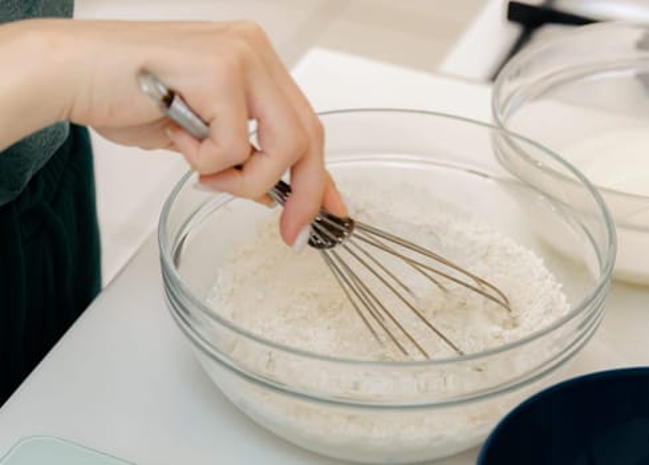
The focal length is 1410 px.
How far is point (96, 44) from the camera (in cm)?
65.8
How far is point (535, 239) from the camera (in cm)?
80.5
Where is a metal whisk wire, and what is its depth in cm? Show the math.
Position in the image: (355, 249)
Opposite edges: (137, 79), (461, 350)
Span in pixels = sqrt((461 - 137)^2 + (350 - 79)^2) = 422 px
Real span ≈ 22.2 cm
Distance = focal length * real span / span in pixels = 1410 * 22.2 / 422 = 74.2 cm
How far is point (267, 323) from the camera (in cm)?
73.2
